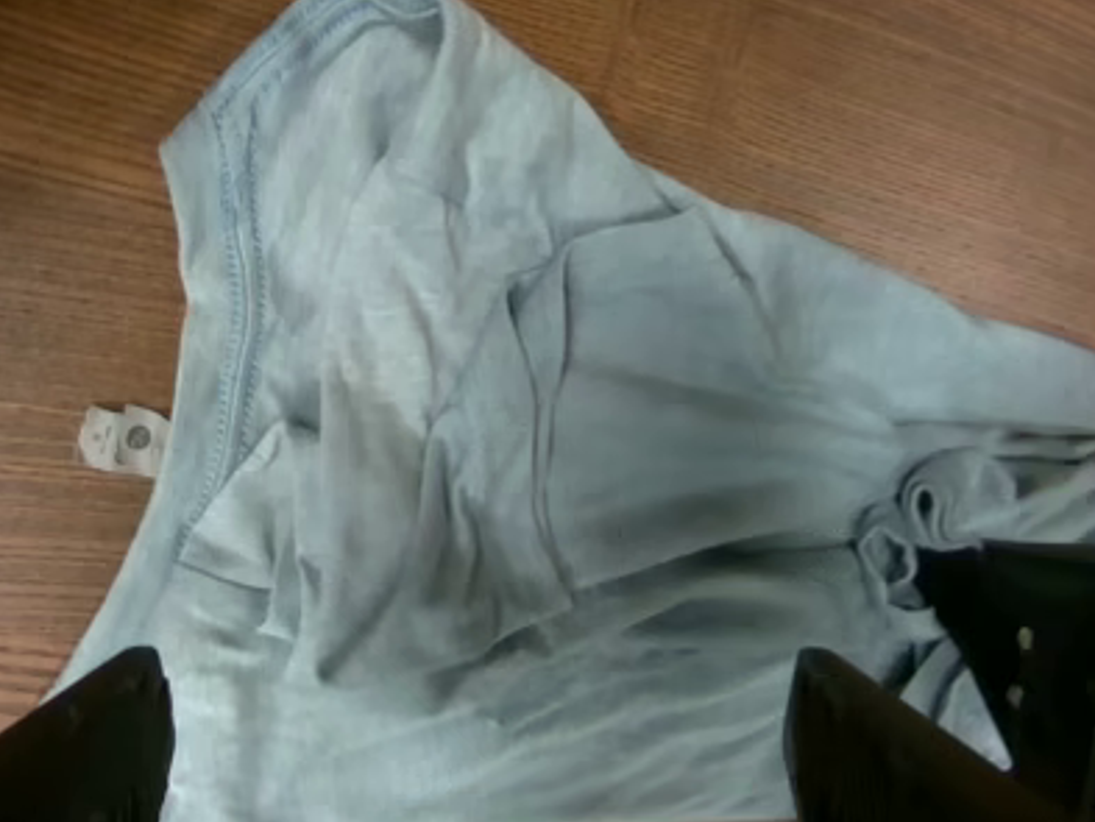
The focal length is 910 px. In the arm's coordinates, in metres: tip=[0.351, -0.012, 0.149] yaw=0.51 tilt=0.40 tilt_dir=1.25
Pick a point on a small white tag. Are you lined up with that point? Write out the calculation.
Small white tag: at (123, 438)
Where the gripper would land: (306, 386)
Error right in the image ~ -0.048 m
Error up in the image ~ -0.011 m
Image right, in the arm's axes = (cos(yaw), sin(yaw)) = (cos(0.51), sin(0.51)) = (0.873, 0.488)
Image up, in the arm's axes = (-sin(yaw), cos(yaw)) = (-0.488, 0.873)
Move = error right * image right + error up * image up = -0.048 * (0.873, 0.488) + (-0.011) * (-0.488, 0.873) = (-0.037, -0.033) m
Goal = tip + move = (0.351, -0.012) + (-0.037, -0.033) = (0.314, -0.045) m
Length of the move = sqrt((-0.037)**2 + (-0.033)**2) = 0.050 m
Lined up (within 0.02 m)? 0.050 >= 0.02, so no
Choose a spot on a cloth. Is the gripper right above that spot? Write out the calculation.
Cloth: at (592, 436)
Where the gripper would land: (306, 386)
Error right in the image ~ 0.086 m
Error up in the image ~ -0.020 m
Image right, in the arm's axes = (cos(yaw), sin(yaw)) = (cos(0.51), sin(0.51)) = (0.873, 0.488)
Image up, in the arm's axes = (-sin(yaw), cos(yaw)) = (-0.488, 0.873)
Move = error right * image right + error up * image up = 0.086 * (0.873, 0.488) + (-0.020) * (-0.488, 0.873) = (0.085, 0.025) m
Goal = tip + move = (0.351, -0.012) + (0.085, 0.025) = (0.436, 0.013) m
Length of the move = sqrt(0.085**2 + 0.025**2) = 0.089 m
Lined up (within 0.02 m)? 0.089 >= 0.02, so no
